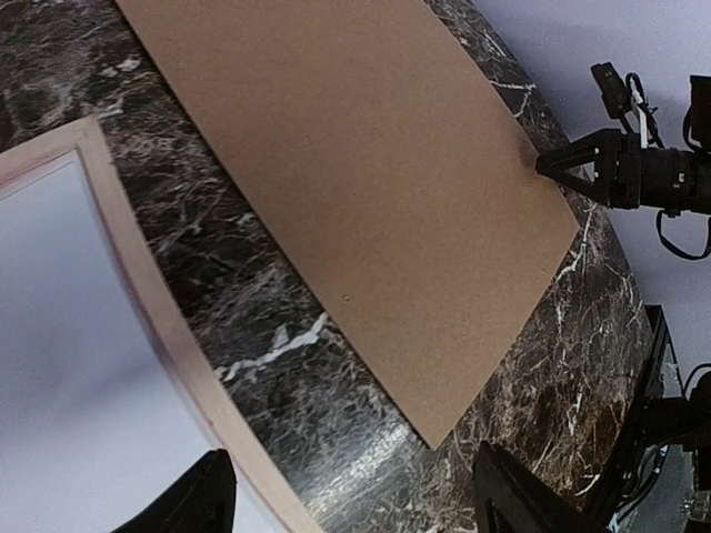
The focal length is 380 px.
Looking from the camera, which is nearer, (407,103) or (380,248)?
(380,248)

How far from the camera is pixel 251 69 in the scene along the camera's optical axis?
0.23 m

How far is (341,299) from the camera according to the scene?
21.8cm

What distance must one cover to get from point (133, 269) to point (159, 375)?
53 millimetres

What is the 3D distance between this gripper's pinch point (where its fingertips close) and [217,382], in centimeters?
10.1

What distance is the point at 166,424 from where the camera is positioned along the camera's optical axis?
0.511 ft

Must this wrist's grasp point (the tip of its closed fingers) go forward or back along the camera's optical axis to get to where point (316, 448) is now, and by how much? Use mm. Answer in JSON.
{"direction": "forward", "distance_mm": 100}

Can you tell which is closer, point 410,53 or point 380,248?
point 380,248

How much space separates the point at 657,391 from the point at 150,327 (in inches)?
23.86

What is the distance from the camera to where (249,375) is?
186mm

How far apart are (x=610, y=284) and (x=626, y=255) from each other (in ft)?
0.47

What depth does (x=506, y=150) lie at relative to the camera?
1.110ft

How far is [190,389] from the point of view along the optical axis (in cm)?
16.4

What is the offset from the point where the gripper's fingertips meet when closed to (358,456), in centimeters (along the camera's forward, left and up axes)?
(10.9, -0.5, -5.5)

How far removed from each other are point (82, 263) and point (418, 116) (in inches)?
10.24

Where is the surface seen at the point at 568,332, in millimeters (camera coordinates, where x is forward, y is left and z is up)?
(322, -215, -62)

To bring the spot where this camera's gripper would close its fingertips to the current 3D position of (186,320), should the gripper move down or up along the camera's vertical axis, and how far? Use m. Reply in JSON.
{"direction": "up", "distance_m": 0.028}

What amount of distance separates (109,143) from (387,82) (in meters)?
0.21

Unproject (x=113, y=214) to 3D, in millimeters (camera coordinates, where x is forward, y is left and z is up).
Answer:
(167, 117, 27)

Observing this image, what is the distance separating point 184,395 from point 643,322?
0.57 m

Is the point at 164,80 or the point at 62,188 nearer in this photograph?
the point at 62,188

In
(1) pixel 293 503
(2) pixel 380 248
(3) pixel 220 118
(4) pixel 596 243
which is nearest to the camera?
(1) pixel 293 503

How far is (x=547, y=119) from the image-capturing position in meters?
0.41

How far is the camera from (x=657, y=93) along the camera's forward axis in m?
0.35

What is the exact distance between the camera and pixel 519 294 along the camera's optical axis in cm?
29.6

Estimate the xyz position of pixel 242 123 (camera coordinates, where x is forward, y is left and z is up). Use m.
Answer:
(0.216, 0.063, 0.088)

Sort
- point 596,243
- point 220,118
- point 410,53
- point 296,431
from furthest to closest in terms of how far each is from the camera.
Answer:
point 596,243 > point 410,53 > point 220,118 > point 296,431
